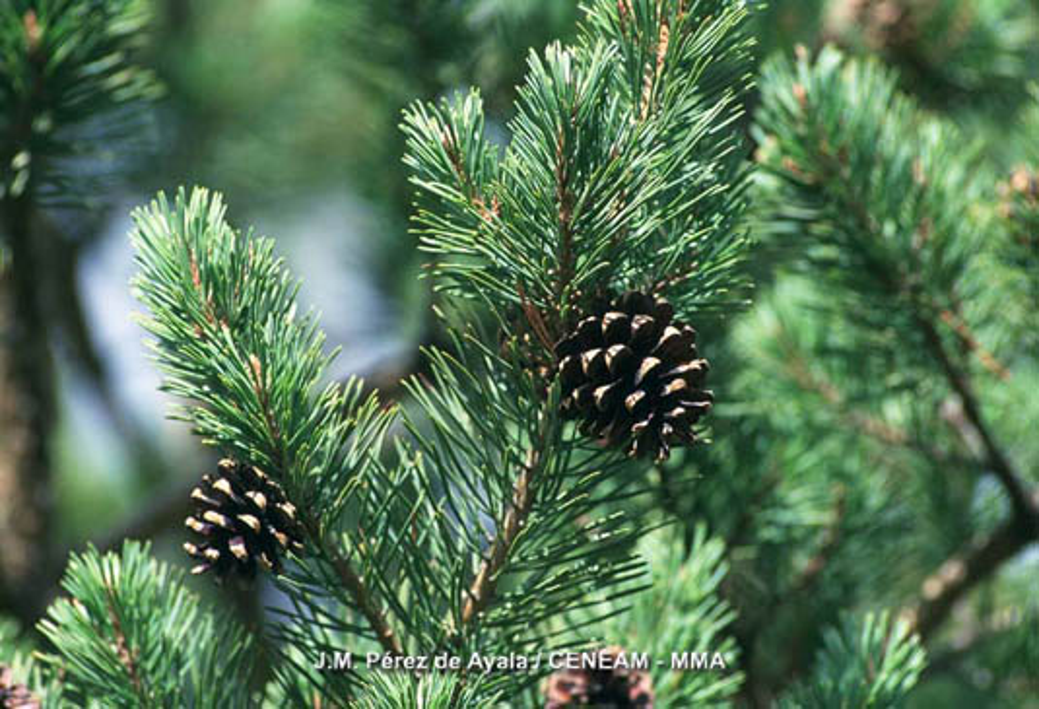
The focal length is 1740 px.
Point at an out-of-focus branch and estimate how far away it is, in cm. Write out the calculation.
Position in the image: (983, 432)
Opposite edges: (921, 317), (1038, 533)
Span in pixels = sqrt((1038 - 921)^2 + (533 - 317)^2) = 246 px
Real span ≈ 10.5 cm
Depth = focal length * real span / span in pixels = 1740 * 10.5 / 246 = 74.3 cm
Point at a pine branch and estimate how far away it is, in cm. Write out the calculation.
Position in the image: (255, 370)
Opposite edges: (162, 199), (399, 649)
Span in pixels = sqrt((399 - 162)^2 + (649 - 199)^2) = 509 px
Real span ≈ 15.1 cm
Depth = focal length * real span / span in pixels = 1740 * 15.1 / 509 = 51.6 cm
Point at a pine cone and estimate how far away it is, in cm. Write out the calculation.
Position in the image: (634, 375)
Opposite edges: (597, 307), (670, 447)
Span in pixels = sqrt((670 - 597)^2 + (447 - 307)^2) = 158 px
Real span ≈ 4.7 cm
Depth = focal length * real span / span in pixels = 1740 * 4.7 / 158 = 51.8 cm
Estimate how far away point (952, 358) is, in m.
0.717
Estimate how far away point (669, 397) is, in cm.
51.3
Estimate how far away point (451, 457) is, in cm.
54.0
